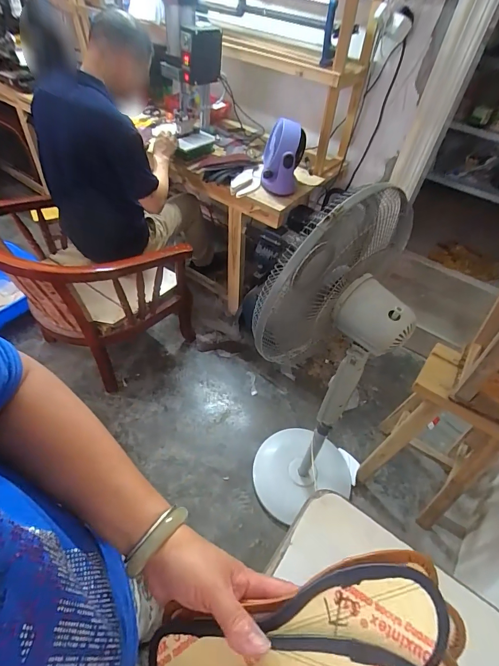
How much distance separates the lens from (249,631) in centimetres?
25.4

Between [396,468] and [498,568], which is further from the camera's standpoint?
[396,468]

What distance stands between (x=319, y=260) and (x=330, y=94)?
1050 mm

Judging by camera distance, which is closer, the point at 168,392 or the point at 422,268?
the point at 168,392

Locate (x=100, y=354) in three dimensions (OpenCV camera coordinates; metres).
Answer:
(-0.599, 0.085, 1.417)

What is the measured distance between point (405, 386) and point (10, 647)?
1842mm

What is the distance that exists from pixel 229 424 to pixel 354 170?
4.525ft

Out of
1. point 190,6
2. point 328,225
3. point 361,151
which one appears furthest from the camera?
point 361,151

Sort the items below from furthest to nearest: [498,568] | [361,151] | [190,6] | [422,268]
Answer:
[422,268], [361,151], [190,6], [498,568]

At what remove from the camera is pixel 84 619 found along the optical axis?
0.244 meters

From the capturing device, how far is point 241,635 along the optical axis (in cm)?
25.2

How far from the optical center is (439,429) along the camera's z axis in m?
1.499

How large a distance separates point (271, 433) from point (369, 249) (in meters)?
1.039

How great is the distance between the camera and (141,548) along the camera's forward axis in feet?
1.009

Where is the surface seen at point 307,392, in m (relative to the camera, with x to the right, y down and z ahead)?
(0.283, 0.291, 1.719)

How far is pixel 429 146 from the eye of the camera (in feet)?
5.088

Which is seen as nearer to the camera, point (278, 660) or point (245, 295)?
point (278, 660)

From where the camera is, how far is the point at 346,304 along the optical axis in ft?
2.261

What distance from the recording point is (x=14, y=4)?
1752mm

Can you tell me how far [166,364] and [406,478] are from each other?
1.188 metres

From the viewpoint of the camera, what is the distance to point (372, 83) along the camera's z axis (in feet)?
4.987

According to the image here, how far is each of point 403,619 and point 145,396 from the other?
147.5 cm

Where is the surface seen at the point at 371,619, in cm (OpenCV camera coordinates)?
(8.8, 20.7, 25.5)
